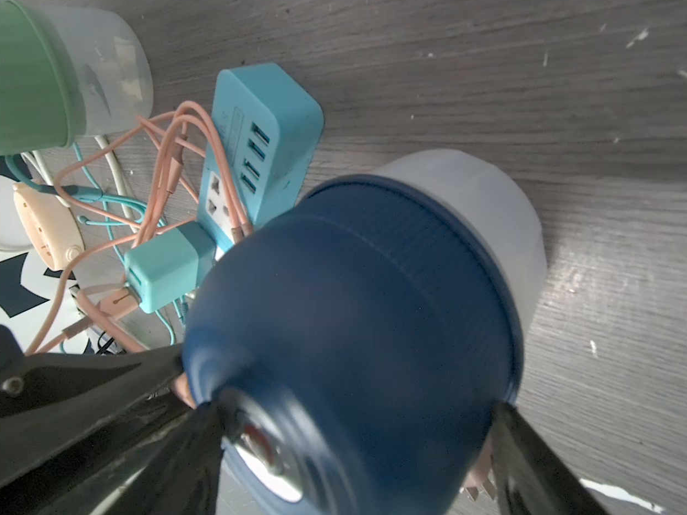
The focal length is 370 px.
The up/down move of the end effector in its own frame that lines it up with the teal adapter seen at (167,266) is 37 mm down.
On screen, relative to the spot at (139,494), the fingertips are higher.
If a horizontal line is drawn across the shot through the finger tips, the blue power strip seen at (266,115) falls above it.
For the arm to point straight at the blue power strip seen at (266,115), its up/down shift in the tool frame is 47 mm up.
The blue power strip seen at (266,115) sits 134 mm from the gripper's fingertips.
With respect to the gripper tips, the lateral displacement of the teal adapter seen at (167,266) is 123 mm to the left.
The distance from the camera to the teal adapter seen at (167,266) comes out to 219 mm.
